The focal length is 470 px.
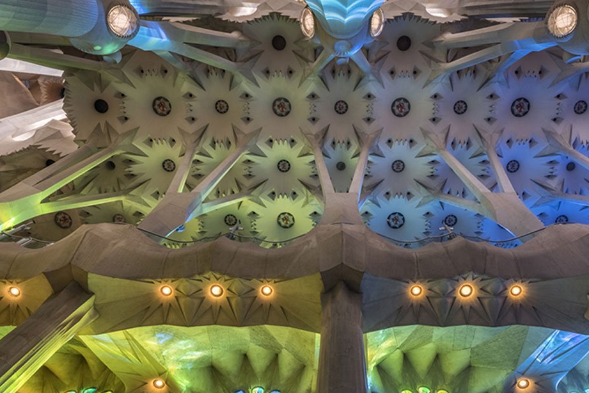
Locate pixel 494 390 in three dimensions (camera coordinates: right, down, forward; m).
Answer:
(4.48, 4.35, 9.68)

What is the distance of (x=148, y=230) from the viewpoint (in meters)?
10.4

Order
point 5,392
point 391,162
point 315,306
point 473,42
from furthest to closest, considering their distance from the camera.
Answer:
1. point 391,162
2. point 473,42
3. point 315,306
4. point 5,392

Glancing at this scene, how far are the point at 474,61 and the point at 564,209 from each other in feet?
22.0

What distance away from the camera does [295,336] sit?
9.47 m

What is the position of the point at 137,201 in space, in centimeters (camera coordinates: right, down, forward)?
(-491, 19, 1617)

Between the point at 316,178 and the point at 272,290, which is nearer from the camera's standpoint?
the point at 272,290

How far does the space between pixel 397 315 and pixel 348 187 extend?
24.9ft

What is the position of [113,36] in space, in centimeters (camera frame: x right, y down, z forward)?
(-328, -298, 959)

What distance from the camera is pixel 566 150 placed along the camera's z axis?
1331cm

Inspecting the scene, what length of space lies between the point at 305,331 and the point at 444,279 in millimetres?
2865

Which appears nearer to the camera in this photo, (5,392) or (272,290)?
(5,392)

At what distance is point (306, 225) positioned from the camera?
647 inches

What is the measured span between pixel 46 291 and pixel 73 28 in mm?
4521

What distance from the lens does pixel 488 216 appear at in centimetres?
1108

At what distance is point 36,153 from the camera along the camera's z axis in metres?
17.6

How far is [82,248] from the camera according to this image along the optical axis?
899 centimetres

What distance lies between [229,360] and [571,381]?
791 centimetres

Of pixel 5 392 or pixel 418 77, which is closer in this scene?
pixel 5 392

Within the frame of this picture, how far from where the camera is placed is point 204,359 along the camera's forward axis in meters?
10.6

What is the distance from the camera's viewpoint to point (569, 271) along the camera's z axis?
7513 millimetres

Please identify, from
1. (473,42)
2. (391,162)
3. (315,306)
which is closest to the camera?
(315,306)

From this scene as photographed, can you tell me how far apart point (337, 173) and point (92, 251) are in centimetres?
857
